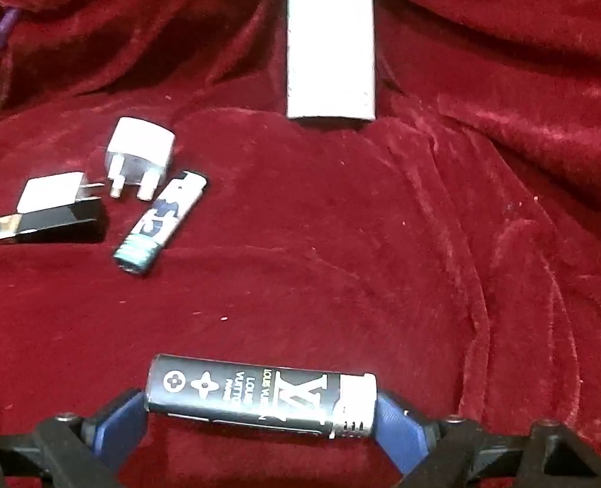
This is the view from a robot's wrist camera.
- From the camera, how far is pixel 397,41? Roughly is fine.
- 31 cm.
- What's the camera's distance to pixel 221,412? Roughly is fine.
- 13 cm.
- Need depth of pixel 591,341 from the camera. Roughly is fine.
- 18 cm.
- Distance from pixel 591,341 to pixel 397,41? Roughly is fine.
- 25 cm.
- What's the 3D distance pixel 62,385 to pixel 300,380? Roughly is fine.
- 12 cm.
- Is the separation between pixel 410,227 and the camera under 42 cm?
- Yes.
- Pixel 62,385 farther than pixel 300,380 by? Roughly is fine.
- 5 cm.
